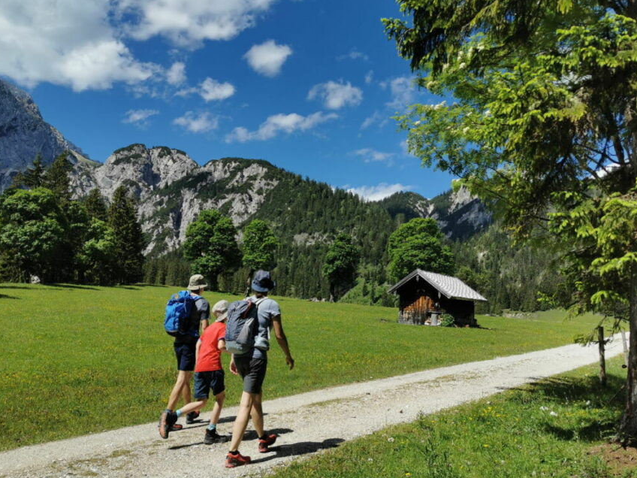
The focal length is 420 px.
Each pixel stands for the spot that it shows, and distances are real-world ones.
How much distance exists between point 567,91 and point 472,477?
5.22m

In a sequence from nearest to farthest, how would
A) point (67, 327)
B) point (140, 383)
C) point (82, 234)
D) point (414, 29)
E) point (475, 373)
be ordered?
1. point (414, 29)
2. point (140, 383)
3. point (475, 373)
4. point (67, 327)
5. point (82, 234)

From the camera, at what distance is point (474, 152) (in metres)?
10.00

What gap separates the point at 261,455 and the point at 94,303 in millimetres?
32353

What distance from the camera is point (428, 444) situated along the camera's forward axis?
7.04 meters

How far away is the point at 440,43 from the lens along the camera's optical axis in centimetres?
742

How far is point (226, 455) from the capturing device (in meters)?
6.70

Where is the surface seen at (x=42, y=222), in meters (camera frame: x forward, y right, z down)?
(46.50, -30.08, -1.80)

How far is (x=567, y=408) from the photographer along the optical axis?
374 inches

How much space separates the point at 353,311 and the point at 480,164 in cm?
4110

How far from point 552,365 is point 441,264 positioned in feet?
132

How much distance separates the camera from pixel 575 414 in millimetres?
8835

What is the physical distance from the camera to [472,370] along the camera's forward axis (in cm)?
1673

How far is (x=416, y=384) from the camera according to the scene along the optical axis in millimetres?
13405

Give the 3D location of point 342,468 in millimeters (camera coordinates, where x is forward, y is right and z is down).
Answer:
(6033, 330, 3171)

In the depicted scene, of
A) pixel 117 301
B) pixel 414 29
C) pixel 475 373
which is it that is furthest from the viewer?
pixel 117 301

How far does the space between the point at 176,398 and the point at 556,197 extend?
281 inches

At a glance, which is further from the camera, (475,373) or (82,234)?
(82,234)

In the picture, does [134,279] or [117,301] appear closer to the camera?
[117,301]

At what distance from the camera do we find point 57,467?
6428mm

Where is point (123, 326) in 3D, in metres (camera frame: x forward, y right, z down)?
(24.42, -11.05, 4.93)

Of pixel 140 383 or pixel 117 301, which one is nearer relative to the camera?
pixel 140 383

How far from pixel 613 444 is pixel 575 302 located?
4.06 m
